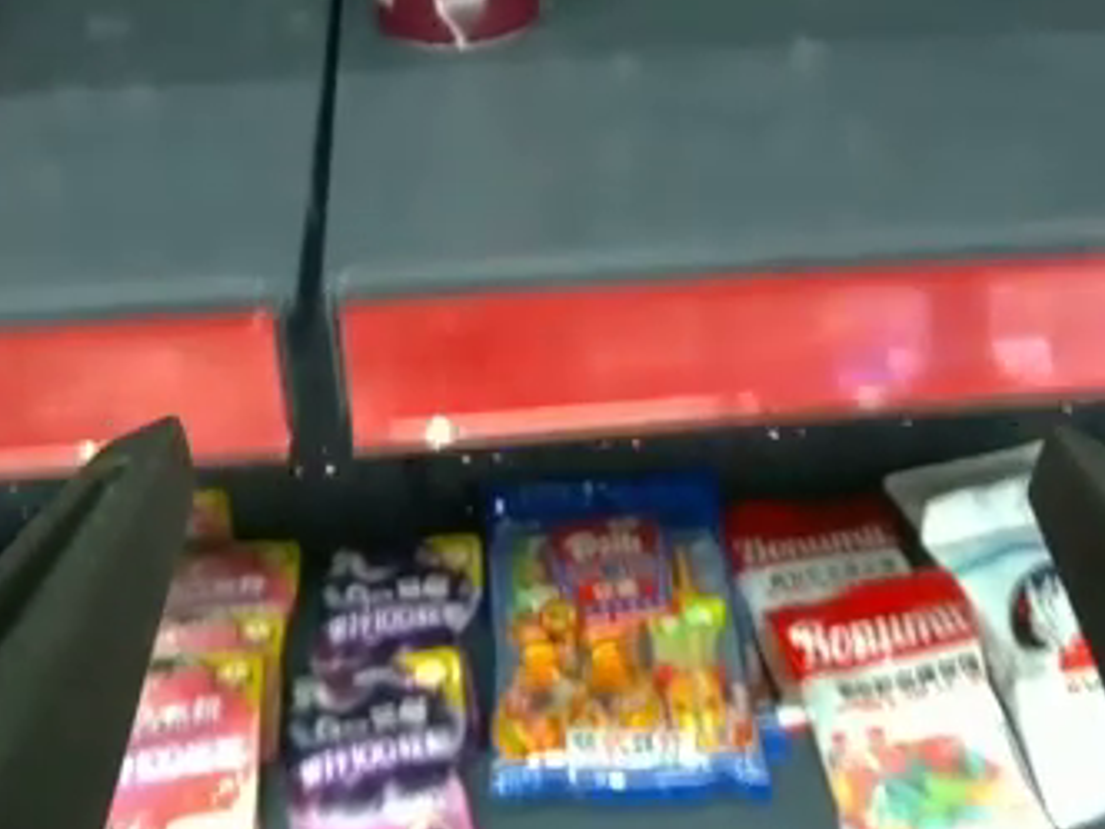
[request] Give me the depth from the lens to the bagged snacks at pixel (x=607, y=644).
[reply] Maybe 67.8 cm.
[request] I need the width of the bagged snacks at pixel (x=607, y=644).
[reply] Roughly 15.2 cm.
